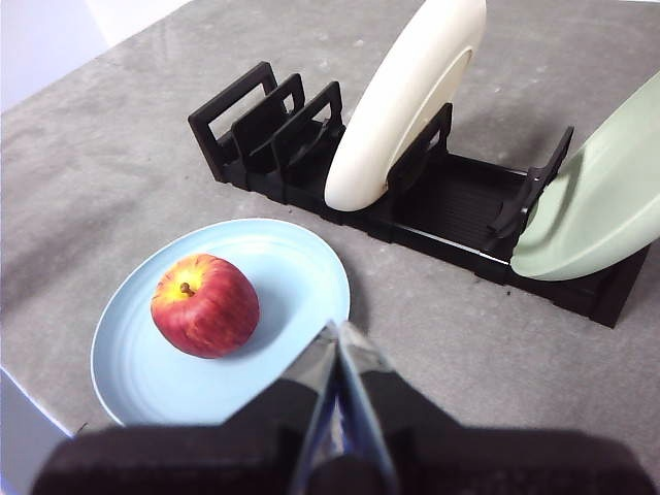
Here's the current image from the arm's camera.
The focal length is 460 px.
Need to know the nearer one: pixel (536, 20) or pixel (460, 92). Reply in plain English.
Pixel (460, 92) sits closer.
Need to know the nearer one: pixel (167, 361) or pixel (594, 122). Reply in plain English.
Pixel (167, 361) sits closer.
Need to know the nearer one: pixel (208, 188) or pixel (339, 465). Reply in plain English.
Pixel (339, 465) sits closer.
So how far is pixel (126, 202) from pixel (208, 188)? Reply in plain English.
Close to 3.6 inches.
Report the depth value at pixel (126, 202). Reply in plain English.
Maybe 20.0 inches.
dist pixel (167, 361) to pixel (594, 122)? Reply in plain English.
Estimated: 18.2 inches.
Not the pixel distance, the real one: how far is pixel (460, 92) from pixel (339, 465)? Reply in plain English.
Best guess: 20.9 inches.
